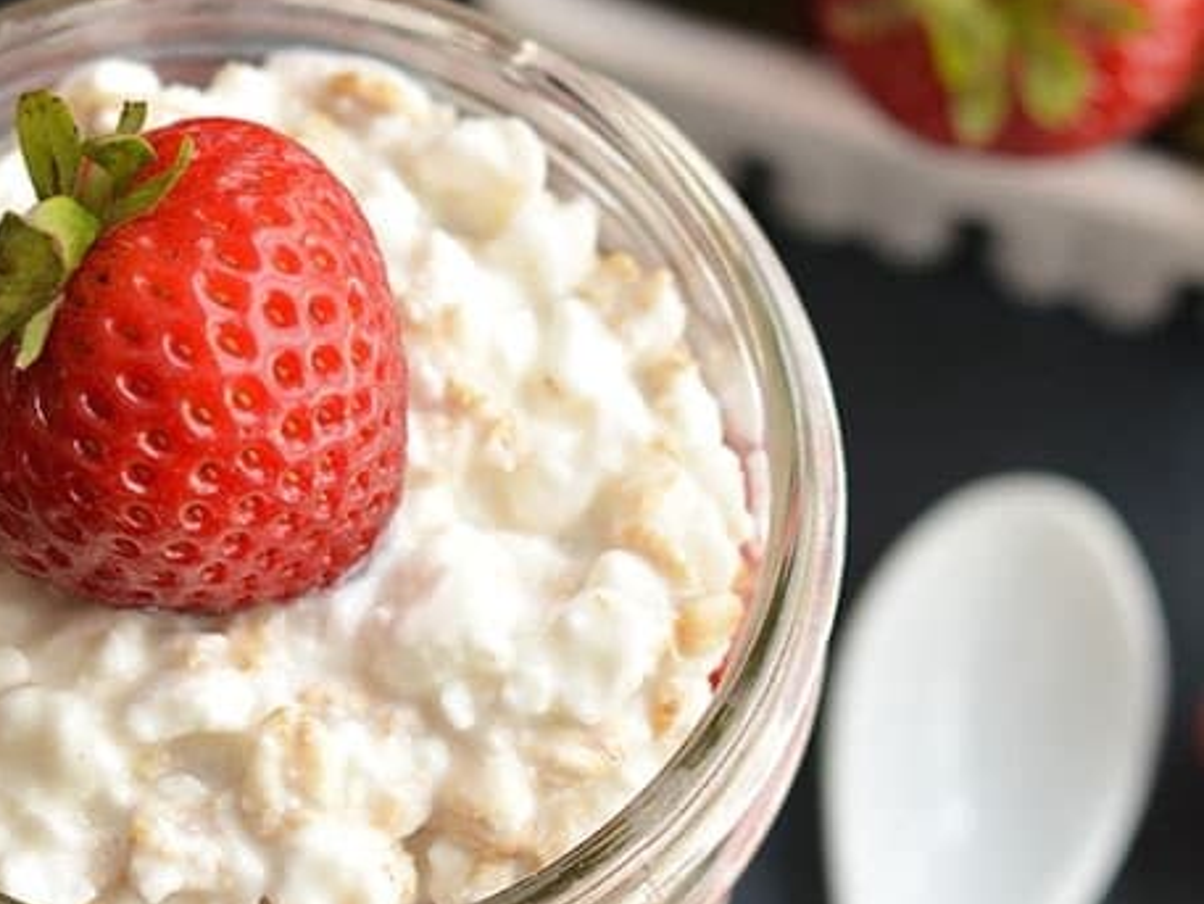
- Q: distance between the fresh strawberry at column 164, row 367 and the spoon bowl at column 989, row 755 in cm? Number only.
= 14.4
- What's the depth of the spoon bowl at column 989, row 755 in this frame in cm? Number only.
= 46.5
